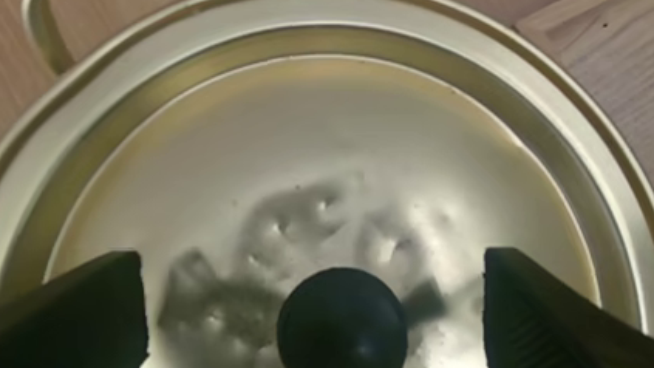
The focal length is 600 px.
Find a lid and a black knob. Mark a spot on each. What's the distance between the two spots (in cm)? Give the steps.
Lid: at (271, 133), depth: about 14.9 cm
Black knob: at (340, 322), depth: about 12.0 cm
Gap in the image plane: about 4.2 cm
Depth gap = 14.9 - 12.0 = 2.9 cm
Straight-line distance = sqrt(gap in the image plane^2 + depth gap^2) = sqrt(4.2^2 + 2.9^2) = 5.1 cm
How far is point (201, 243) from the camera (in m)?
0.137
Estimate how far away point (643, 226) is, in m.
0.152
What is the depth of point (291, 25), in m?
0.151
